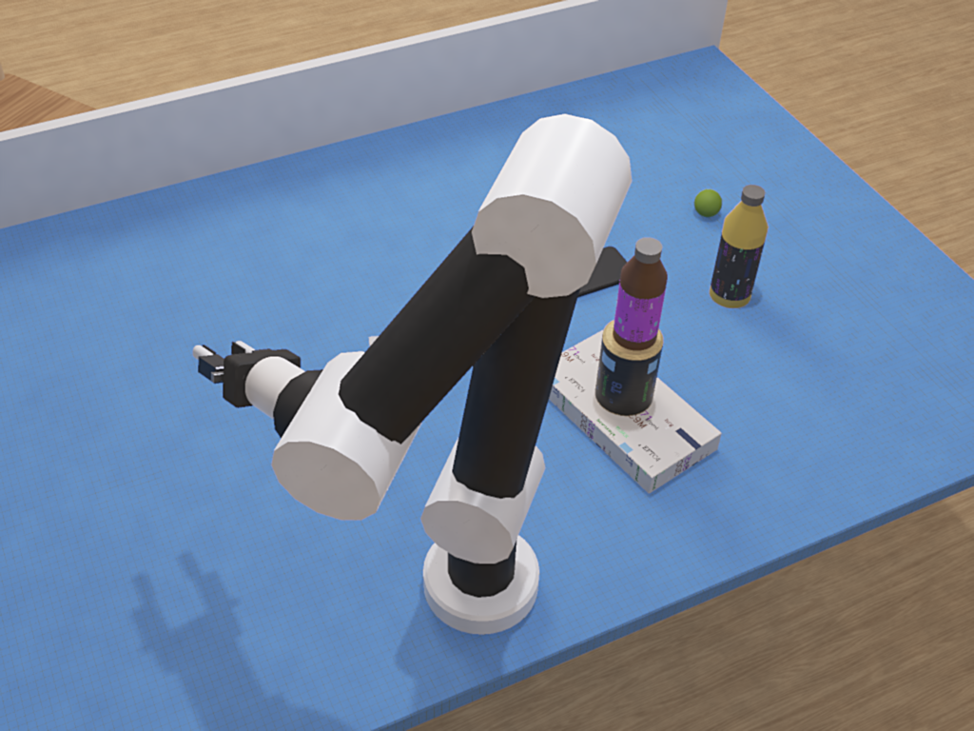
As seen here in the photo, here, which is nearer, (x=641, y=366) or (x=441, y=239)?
(x=641, y=366)

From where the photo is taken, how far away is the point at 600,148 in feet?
3.042

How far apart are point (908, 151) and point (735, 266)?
5.391 feet

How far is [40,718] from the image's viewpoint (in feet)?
4.069

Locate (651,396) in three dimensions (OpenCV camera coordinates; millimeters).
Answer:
(204, 38, 1492)

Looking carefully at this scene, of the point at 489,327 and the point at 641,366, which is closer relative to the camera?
the point at 489,327

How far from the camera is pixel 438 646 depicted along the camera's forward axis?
130.8 centimetres

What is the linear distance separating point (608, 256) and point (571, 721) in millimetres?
768

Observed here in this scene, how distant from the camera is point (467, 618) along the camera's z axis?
1.297 meters

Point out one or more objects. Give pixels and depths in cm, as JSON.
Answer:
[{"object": "can", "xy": [626, 375], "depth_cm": 144.3}, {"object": "ball", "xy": [708, 203], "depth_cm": 179.4}]

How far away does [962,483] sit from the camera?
1.491 metres

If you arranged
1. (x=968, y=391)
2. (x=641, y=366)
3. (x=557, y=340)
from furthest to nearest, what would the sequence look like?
(x=968, y=391)
(x=641, y=366)
(x=557, y=340)

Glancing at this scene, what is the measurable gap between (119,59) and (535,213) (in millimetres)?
2679

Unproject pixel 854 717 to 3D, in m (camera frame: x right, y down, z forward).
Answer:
(0.604, 0.577, 1.969)

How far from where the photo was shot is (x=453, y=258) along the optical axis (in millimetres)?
950

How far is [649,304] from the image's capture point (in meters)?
1.371

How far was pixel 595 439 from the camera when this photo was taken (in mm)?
1506

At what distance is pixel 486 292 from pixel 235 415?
0.687 metres
